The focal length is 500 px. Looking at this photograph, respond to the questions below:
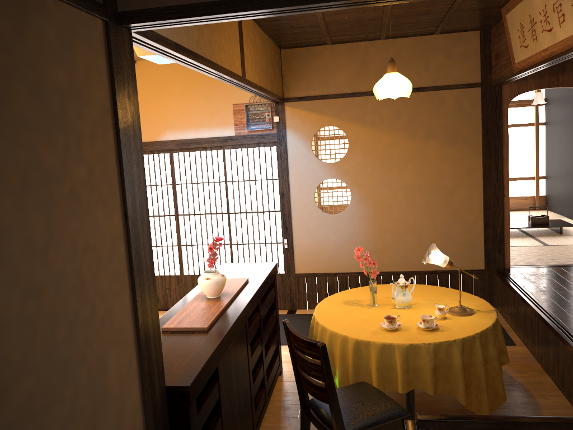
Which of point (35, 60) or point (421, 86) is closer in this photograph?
point (35, 60)

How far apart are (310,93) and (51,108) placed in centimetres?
437

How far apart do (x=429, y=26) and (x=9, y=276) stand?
15.4ft

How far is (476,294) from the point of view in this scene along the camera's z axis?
5585mm

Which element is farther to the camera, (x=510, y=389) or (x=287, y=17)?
(x=287, y=17)

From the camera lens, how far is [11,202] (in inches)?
50.1

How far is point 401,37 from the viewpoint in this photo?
5383 mm

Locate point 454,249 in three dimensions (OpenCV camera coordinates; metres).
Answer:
(1.89, 0.55, 5.57)

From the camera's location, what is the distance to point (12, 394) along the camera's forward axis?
1.24 m

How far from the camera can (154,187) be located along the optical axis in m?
8.30

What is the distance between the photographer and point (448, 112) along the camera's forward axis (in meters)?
5.41

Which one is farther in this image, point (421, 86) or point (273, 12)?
point (421, 86)

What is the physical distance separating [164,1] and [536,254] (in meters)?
5.67

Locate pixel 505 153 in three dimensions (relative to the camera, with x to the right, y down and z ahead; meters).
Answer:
(2.36, -0.51, 5.37)

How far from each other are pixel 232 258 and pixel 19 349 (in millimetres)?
4741

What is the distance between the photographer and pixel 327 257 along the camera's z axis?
19.1ft

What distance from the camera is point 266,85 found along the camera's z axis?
4.71m

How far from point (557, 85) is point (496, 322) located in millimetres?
3073

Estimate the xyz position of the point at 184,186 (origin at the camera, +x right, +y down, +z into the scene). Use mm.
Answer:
(-1672, -228, 8123)

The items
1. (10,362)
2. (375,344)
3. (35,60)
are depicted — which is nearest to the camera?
(10,362)

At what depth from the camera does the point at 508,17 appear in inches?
168

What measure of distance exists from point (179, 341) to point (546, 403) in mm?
2706

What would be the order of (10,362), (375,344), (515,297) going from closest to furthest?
(10,362) → (375,344) → (515,297)
